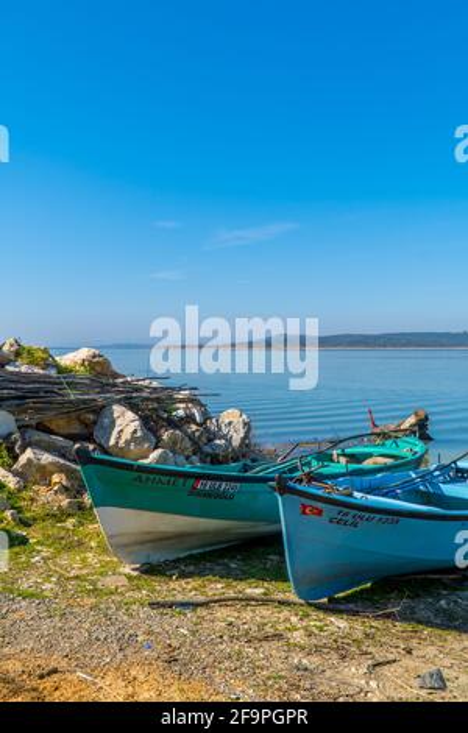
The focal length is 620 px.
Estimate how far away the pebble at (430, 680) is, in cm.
625.4
